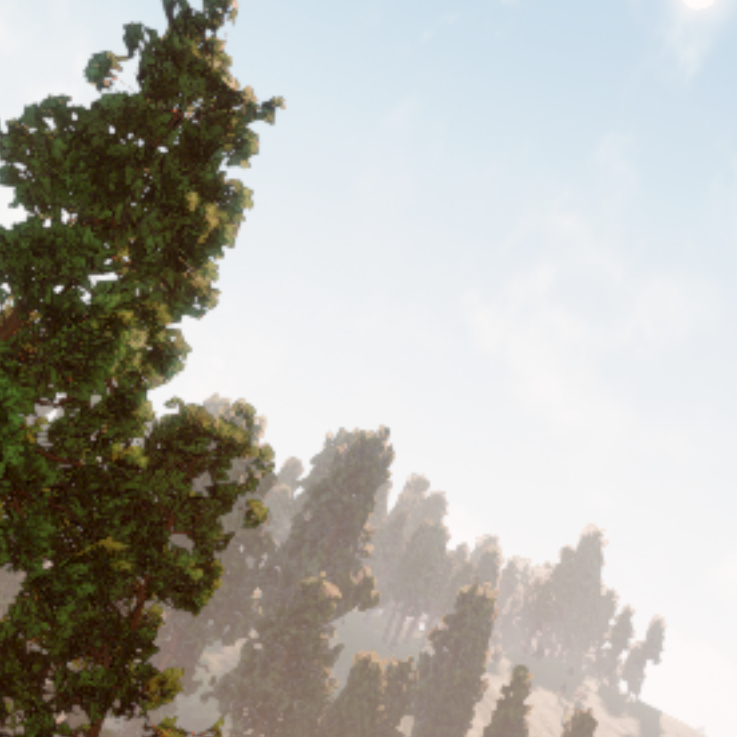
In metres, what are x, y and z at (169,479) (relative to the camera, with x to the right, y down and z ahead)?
(-7.20, 3.86, 33.64)

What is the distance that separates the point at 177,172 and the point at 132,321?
301 inches

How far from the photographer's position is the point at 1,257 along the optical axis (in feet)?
95.1

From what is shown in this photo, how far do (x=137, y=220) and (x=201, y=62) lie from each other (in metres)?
7.94

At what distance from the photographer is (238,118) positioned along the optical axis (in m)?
36.4

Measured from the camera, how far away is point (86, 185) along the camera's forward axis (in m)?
27.5

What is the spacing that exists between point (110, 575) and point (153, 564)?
1456 mm

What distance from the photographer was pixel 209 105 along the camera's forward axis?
3649 cm

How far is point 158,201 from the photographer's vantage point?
30673 mm

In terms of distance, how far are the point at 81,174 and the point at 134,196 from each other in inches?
107

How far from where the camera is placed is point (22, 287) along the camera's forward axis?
28.4 meters

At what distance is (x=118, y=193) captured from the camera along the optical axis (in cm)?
2944

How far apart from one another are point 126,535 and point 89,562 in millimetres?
1695

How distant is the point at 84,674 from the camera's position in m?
28.8

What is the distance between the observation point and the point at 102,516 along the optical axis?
2972 centimetres

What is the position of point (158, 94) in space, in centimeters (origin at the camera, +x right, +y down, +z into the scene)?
(-780, -1061, 3289)

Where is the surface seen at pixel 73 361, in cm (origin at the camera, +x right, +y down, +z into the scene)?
(-961, -48, 3004)

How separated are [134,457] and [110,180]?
9.31 metres
